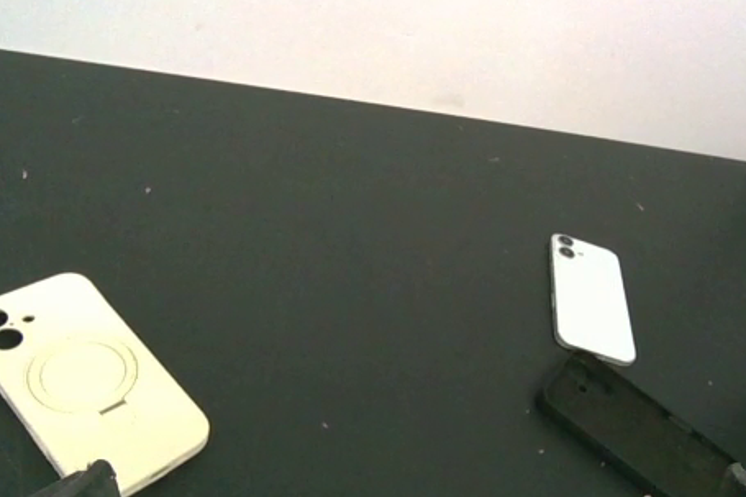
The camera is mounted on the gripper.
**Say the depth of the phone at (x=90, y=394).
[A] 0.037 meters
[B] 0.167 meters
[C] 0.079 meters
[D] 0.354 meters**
D

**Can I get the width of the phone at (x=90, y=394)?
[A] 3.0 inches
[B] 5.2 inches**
A

